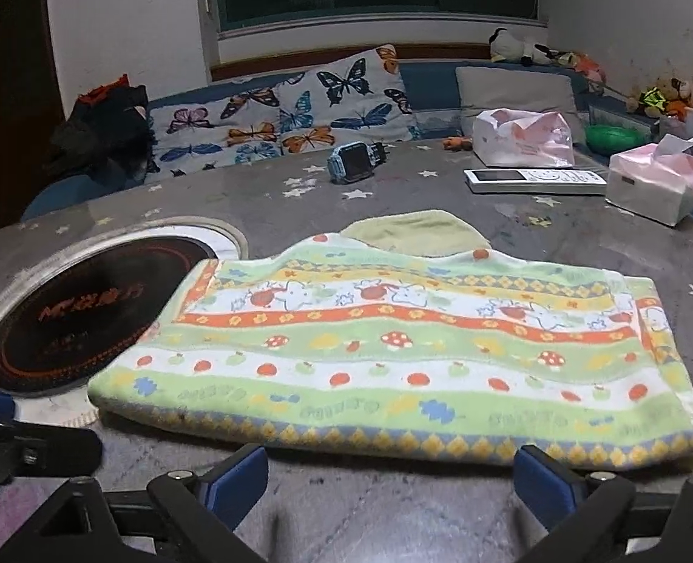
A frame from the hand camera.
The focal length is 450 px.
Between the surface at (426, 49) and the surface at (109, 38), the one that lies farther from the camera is the surface at (426, 49).
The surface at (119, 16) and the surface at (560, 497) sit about 242 centimeters from each other.
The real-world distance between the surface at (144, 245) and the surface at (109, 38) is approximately 202 centimeters.
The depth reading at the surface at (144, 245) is 43 centimeters.
